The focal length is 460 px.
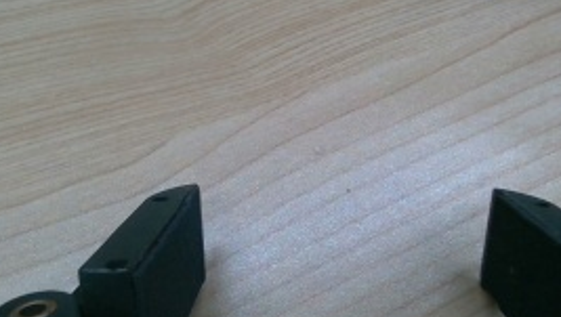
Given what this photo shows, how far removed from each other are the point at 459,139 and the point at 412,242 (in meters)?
0.036

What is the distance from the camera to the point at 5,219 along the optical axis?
119mm

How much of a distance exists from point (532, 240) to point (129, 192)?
0.316ft

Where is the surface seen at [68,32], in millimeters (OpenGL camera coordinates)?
(-69, 41, -155)

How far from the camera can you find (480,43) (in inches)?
5.97

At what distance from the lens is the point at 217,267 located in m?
0.112

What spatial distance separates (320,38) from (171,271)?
0.102 meters

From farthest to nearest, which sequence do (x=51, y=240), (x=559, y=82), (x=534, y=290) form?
(x=559, y=82) > (x=51, y=240) > (x=534, y=290)

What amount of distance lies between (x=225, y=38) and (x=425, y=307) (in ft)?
0.338

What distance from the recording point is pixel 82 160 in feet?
0.422

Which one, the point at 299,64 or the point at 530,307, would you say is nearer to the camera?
the point at 530,307

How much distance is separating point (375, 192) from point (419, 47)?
2.26 inches

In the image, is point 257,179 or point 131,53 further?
point 131,53

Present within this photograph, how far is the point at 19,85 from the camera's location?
0.144m

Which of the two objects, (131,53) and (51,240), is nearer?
(51,240)

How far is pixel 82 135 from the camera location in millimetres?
133

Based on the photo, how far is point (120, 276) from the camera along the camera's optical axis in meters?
0.063

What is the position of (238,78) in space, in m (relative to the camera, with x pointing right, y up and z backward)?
(-0.013, 0.024, -0.144)

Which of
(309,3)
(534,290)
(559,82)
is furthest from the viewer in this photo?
(309,3)

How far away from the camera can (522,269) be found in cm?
7.9

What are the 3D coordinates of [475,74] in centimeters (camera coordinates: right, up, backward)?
(6.2, 2.7, -14.4)

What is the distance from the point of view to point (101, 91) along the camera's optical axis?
0.466 ft

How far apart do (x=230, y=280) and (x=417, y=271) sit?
4.6 centimetres
